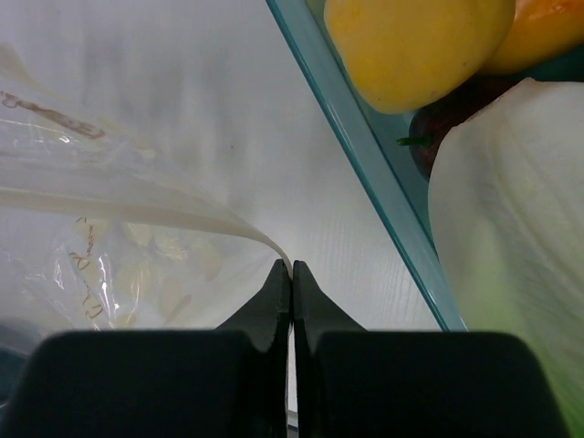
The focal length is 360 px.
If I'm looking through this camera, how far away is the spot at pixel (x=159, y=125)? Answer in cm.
I'd estimate 26.5cm.
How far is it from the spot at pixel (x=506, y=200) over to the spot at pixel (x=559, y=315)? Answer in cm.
My estimate is 3.6cm.
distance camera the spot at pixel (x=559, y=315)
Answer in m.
0.101m or so.
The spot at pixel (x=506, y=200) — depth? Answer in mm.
About 105mm from the camera.
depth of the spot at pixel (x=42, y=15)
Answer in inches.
Approximately 10.7in.
